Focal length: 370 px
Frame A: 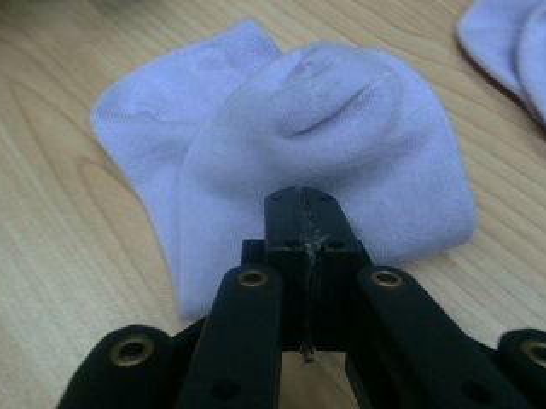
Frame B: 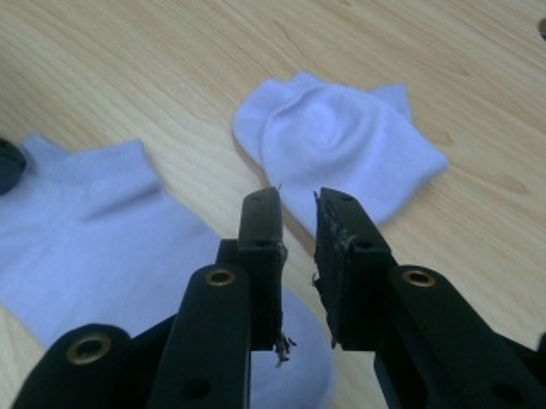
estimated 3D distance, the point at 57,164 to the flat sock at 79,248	4.6 cm
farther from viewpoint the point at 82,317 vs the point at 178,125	The point at 178,125
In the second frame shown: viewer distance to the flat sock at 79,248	16.1 cm
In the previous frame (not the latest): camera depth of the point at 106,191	12.1 cm
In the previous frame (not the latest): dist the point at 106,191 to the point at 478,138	12.8 cm
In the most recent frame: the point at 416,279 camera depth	7.3 cm
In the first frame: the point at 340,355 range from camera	9.6 cm
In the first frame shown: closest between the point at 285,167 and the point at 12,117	The point at 285,167
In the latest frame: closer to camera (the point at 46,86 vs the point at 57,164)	The point at 57,164
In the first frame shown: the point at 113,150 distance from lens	12.1 cm
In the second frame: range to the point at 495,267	19.1 cm
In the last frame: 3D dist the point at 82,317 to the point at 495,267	19.6 cm
